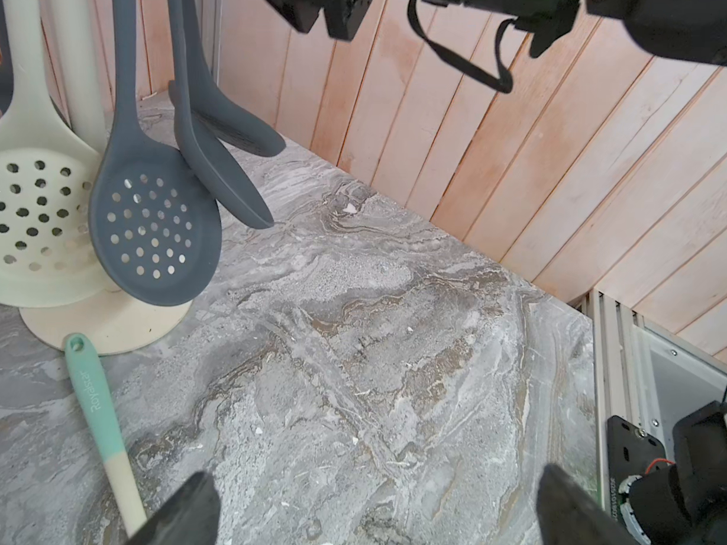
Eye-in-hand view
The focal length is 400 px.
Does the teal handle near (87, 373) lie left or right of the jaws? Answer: left
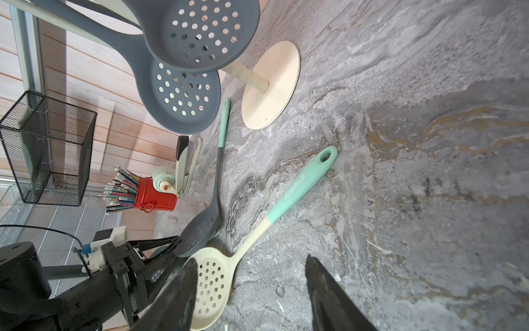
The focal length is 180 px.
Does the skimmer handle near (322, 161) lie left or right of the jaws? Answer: right
